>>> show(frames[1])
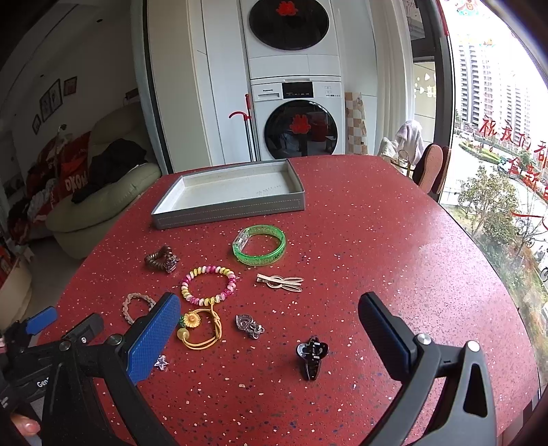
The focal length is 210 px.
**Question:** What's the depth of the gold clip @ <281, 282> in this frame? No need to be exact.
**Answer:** The z-distance from the camera to the gold clip @ <281, 282> is 24 centimeters.

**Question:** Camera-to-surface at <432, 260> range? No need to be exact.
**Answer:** Looking through the camera, the surface at <432, 260> is about 23 centimeters away.

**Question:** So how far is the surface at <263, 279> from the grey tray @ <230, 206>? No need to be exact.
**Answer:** A string stretched from the surface at <263, 279> to the grey tray @ <230, 206> would measure 16 centimeters.

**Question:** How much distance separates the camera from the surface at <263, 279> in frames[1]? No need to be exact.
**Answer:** The camera's distance to the surface at <263, 279> in frames[1] comes out to 25 centimeters.

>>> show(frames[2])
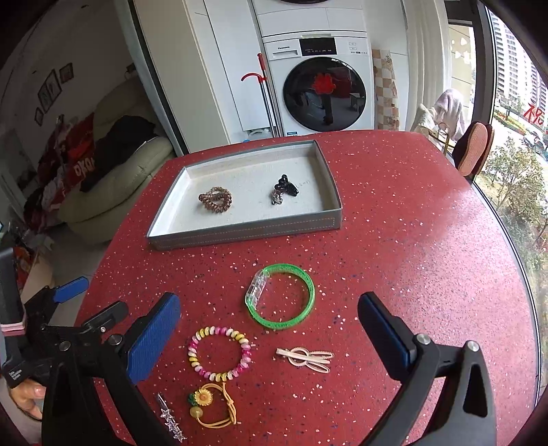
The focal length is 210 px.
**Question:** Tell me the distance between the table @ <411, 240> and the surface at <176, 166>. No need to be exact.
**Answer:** Measured in 3D, the distance from the table @ <411, 240> to the surface at <176, 166> is 58 centimeters.

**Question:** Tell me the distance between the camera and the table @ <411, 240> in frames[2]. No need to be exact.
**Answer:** The table @ <411, 240> in frames[2] lies at roughly 23 centimeters from the camera.

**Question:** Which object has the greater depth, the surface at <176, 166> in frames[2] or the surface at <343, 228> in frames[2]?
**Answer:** Comparing the surface at <343, 228> in frames[2] and the surface at <176, 166> in frames[2], the more distant object is the surface at <176, 166> in frames[2].

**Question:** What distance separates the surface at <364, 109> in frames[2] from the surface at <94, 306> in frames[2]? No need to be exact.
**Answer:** Going straight from the surface at <364, 109> in frames[2] to the surface at <94, 306> in frames[2] covers 148 centimeters.

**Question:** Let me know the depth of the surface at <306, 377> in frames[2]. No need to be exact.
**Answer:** The surface at <306, 377> in frames[2] lies at roughly 16 centimeters from the camera.

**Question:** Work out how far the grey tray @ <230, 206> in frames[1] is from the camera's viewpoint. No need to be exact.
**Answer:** From where the picture was taken, the grey tray @ <230, 206> in frames[1] is about 36 centimeters away.

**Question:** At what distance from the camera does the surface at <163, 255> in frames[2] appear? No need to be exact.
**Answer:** From the look of it, the surface at <163, 255> in frames[2] is 31 centimeters from the camera.

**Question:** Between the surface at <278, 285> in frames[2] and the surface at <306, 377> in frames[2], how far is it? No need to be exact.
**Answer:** As the crow flies, the surface at <306, 377> in frames[2] to the surface at <278, 285> in frames[2] is 11 centimeters.

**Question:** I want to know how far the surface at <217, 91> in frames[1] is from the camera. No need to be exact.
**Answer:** The distance between the lens and the surface at <217, 91> in frames[1] is 114 centimeters.

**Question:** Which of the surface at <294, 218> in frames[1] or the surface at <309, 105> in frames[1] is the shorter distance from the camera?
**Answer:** In the comparison between the surface at <294, 218> in frames[1] and the surface at <309, 105> in frames[1], the closer to the camera is the surface at <294, 218> in frames[1].

